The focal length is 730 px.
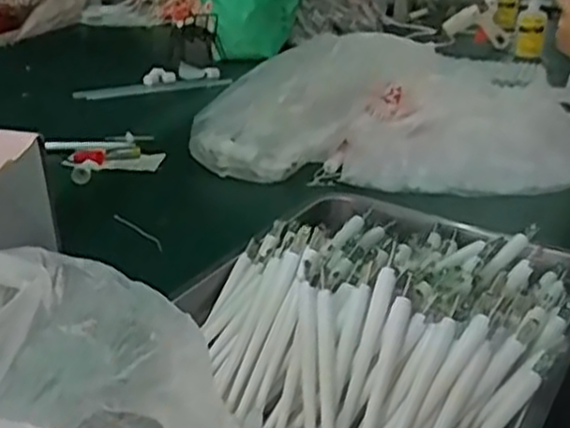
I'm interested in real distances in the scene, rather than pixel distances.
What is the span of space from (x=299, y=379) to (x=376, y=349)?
5.2 centimetres

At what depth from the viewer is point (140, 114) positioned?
1276 mm

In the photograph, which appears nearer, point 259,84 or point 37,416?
point 37,416

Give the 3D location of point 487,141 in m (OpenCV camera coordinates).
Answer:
(0.243, -0.087, 0.883)

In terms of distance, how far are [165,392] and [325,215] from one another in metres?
0.353

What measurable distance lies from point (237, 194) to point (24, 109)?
505mm

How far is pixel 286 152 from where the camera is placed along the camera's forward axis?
2.951ft

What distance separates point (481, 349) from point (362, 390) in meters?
0.076

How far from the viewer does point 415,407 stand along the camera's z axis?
42.7cm

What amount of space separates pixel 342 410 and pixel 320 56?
1.963ft

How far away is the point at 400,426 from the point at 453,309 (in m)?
0.086

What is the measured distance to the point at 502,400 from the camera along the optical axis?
0.436 meters

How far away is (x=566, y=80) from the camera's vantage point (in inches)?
59.75

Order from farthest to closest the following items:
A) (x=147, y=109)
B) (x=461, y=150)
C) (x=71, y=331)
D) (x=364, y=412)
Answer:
1. (x=147, y=109)
2. (x=461, y=150)
3. (x=364, y=412)
4. (x=71, y=331)

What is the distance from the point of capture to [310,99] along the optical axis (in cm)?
97.7

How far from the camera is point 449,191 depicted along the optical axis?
0.866 m

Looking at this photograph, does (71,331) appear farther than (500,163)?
No

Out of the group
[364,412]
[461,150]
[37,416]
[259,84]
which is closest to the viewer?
[37,416]

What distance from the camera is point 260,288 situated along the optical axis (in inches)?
19.44

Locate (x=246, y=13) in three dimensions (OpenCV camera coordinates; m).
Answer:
(-0.077, -0.398, 1.458)

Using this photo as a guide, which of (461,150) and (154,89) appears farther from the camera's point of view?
(154,89)

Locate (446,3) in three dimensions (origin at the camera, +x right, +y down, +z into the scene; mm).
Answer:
(503, -655, 2296)

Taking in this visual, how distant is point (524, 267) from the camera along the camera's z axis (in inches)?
21.19
